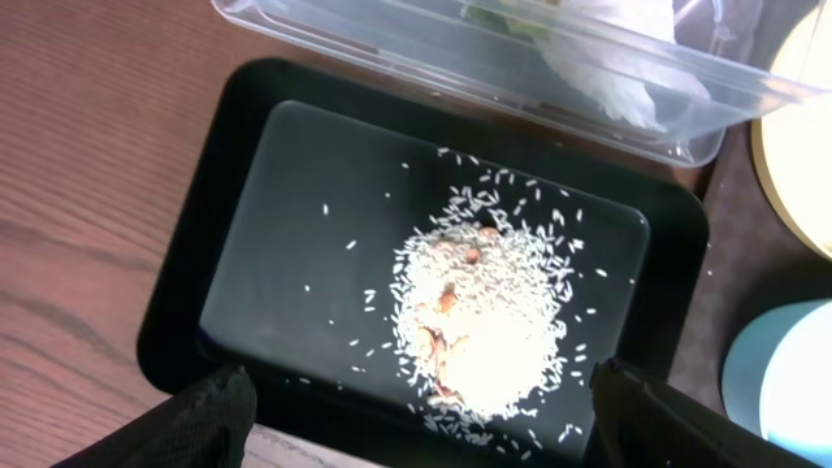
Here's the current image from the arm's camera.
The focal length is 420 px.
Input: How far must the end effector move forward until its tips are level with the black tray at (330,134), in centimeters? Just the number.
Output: 19.1
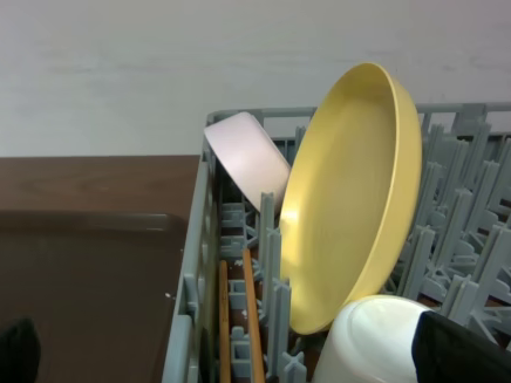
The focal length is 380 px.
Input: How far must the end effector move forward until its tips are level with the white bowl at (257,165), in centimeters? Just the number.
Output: 26.0
